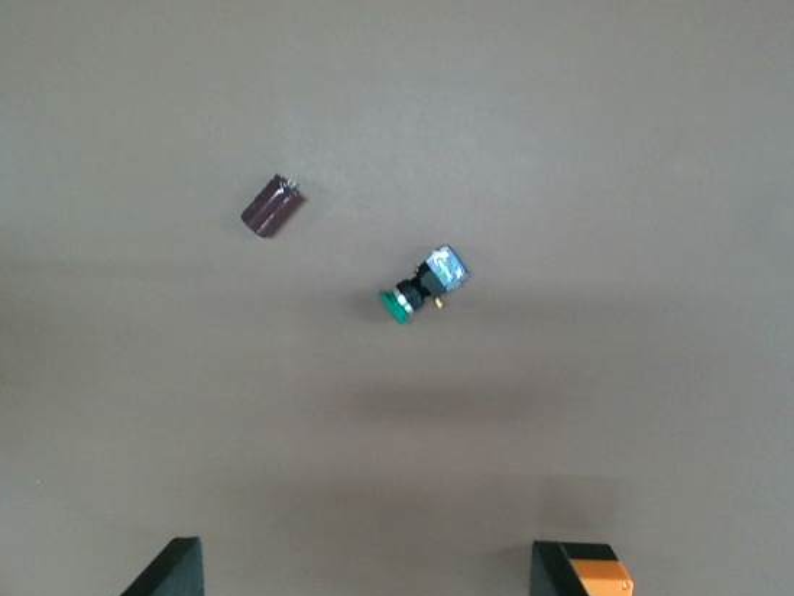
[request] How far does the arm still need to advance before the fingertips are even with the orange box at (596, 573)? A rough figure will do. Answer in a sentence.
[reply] Only counting the approach direction, the orange box at (596, 573) is forward of the fingertip plane by 0.35m.
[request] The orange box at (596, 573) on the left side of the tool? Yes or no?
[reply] no
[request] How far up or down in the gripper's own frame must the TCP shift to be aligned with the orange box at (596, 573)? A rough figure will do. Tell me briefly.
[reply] It's 0.20m down in the gripper's frame.
